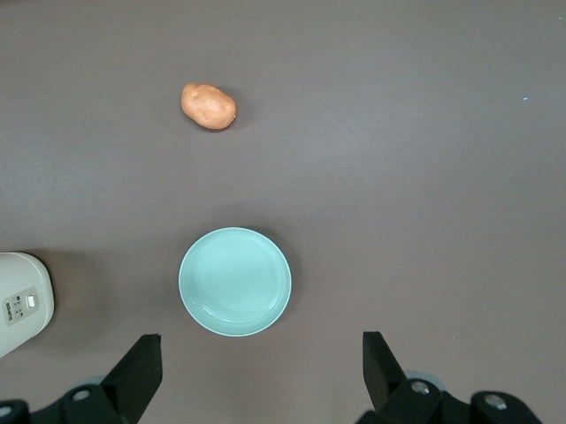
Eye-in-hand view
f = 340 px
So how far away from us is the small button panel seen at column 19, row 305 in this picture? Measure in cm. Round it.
From where the picture was taken, the small button panel seen at column 19, row 305 is about 54 centimetres away.
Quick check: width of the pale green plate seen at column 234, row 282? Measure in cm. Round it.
The pale green plate seen at column 234, row 282 is approximately 20 centimetres in width.
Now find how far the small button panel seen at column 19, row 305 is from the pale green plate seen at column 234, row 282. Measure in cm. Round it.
The pale green plate seen at column 234, row 282 and the small button panel seen at column 19, row 305 are 34 centimetres apart.
